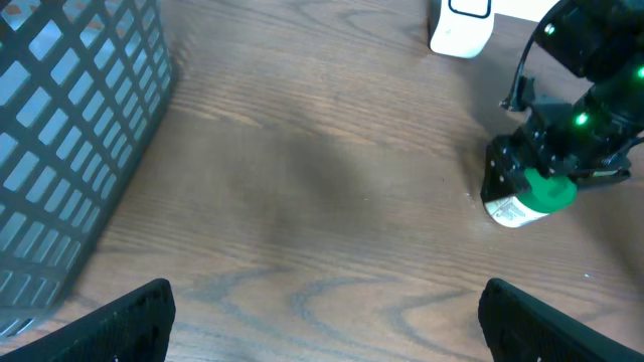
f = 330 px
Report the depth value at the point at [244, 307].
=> 35 centimetres
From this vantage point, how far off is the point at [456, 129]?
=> 49 centimetres
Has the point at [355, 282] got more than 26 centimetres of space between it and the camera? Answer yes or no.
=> Yes
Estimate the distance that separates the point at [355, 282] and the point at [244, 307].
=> 13 centimetres
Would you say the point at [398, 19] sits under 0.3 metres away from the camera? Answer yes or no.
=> No
